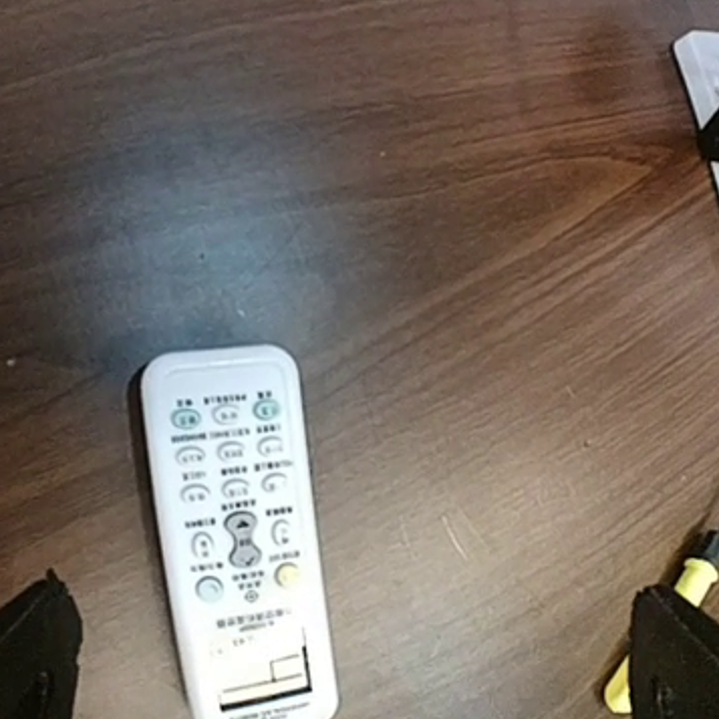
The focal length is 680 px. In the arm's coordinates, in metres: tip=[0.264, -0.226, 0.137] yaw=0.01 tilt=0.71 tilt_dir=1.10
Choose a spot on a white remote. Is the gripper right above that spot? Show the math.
White remote: at (222, 409)
Where the gripper would land: (219, 520)
Error right in the image: about 0.000 m
Error up in the image: about 0.033 m
Image right, in the arm's axes = (cos(yaw), sin(yaw)) = (cos(0.01), sin(0.01)) = (1.000, 0.010)
Image up, in the arm's axes = (-sin(yaw), cos(yaw)) = (-0.010, 1.000)
Move = error right * image right + error up * image up = 0.000 * (1.000, 0.010) + 0.033 * (-0.010, 1.000) = (0.000, 0.033) m
New position = tip + move = (0.264, -0.226) + (0.000, 0.033) = (0.264, -0.193) m
Distance to move = sqrt(0.000^2 + 0.033^2) = 0.033 m
Lined up (within 0.02 m)? 0.033 >= 0.02, so no
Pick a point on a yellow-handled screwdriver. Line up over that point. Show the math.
Yellow-handled screwdriver: at (697, 577)
Where the gripper would land: (219, 520)
Error right in the image: about 0.224 m
Error up in the image: about -0.051 m
Image right, in the arm's axes = (cos(yaw), sin(yaw)) = (cos(0.01), sin(0.01)) = (1.000, 0.010)
Image up, in the arm's axes = (-sin(yaw), cos(yaw)) = (-0.010, 1.000)
Move = error right * image right + error up * image up = 0.224 * (1.000, 0.010) + (-0.051) * (-0.010, 1.000) = (0.225, -0.049) m
New position = tip + move = (0.264, -0.226) + (0.225, -0.049) = (0.489, -0.275) m
Distance to move = sqrt(0.225^2 + (-0.049)^2) = 0.230 m
Lined up before moving (within 0.02 m)? 0.230 >= 0.02, so no
